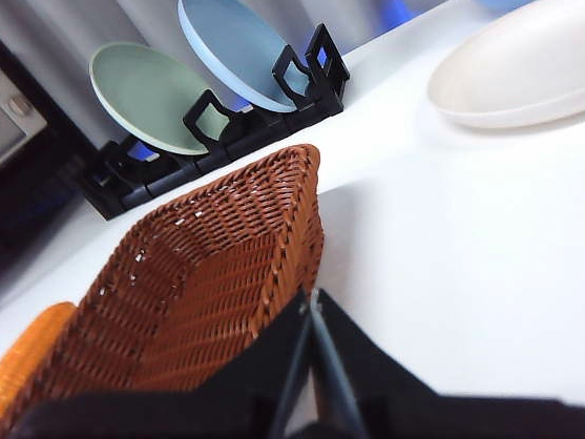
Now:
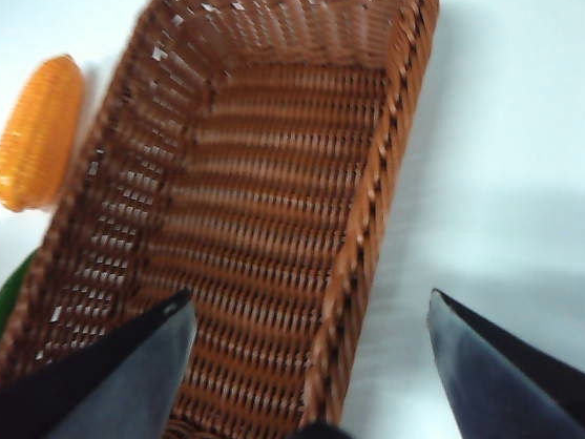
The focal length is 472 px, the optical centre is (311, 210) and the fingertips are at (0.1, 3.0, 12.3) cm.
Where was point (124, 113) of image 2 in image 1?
[106, 295]
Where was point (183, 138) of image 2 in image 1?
[156, 315]
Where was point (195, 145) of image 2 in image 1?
[166, 317]
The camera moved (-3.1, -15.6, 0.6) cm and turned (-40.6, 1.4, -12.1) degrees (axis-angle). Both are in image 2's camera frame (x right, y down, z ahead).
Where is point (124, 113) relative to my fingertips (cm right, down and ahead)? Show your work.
Match in image 1: (106, 295)
Lens distortion: small
With the camera's turn undone = (106, 295) rotated by (40.6, -1.4, 12.1) degrees = (78, -126)
Parallax in y = -126 − 113 = -239 px
Pixels from centre = -126 − 210 = -336 px
Depth = (focal length × move down − pixels from centre × move ahead) / parallax = (472 × (-15.6) − (-336) × 0.6) / (-239) = (-7363.2 − (-201.6)) / (-239) = -7161.6 / (-239) = 30.0 cm
Right of the camera = (x − centre x) × depth / focal length = (124 − 311) × 30.0 / 472 = -11.9 cm
Down from the camera = (y − centre y) × depth / focal length = (113 − 210) × 30.0 / 472 = -6.2 cm
From the fingertips = (right, down, depth) − fingertips = (-11.9, -6.2, 30.0) − (0.1, 3.0, 12.3) = (-12.0, -9.2, 17.7) cm
Between the fingers? no
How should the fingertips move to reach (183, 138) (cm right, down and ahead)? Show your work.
Match in image 1: (156, 315)
Lens distortion: small
With the camera's turn undone = (156, 315) rotated by (40.6, -1.4, 12.1) degrees = (140, -85)
Parallax in y = -85 − 138 = -223 px
Pixels from centre = -85 − 210 = -295 px
Depth = (focal length × move down − pixels from centre × move ahead) / parallax = (472 × (-15.6) − (-295) × 0.6) / (-223) = (-7363.2 − (-177)) / (-223) = -7186.2 / (-223) = 32.2 cm
Right of the camera = (x − centre x) × depth / focal length = (183 − 311) × 32.2 / 472 = -8.7 cm
Down from the camera = (y − centre y) × depth / focal length = (138 − 210) × 32.2 / 472 = -4.9 cm
From the fingertips = (right, down, depth) − fingertips = (-8.7, -4.9, 32.2) − (0.1, 3.0, 12.3) = (-8.8, -7.9, 19.9) cm
Between the fingers? no
